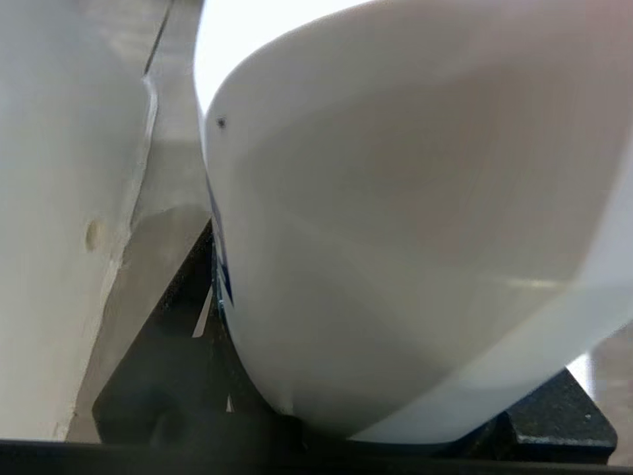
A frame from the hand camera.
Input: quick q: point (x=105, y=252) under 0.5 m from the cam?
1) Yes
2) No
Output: 1)
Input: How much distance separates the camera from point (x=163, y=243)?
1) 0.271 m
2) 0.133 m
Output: 1)
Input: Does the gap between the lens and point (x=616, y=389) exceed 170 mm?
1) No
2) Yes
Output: 2)
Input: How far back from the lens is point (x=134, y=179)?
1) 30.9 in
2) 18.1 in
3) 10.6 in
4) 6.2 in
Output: 3)
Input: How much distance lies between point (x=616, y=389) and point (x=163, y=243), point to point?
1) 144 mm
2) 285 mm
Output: 2)
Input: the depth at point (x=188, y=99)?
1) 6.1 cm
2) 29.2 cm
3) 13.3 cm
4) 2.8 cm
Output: 2)
